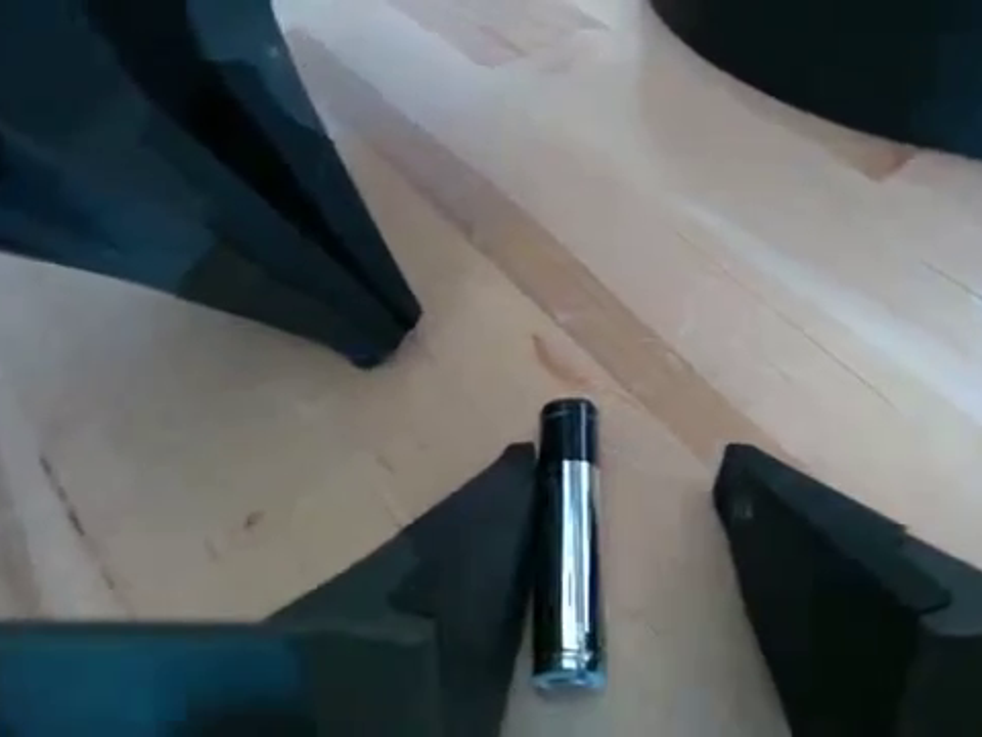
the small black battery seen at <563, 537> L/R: left
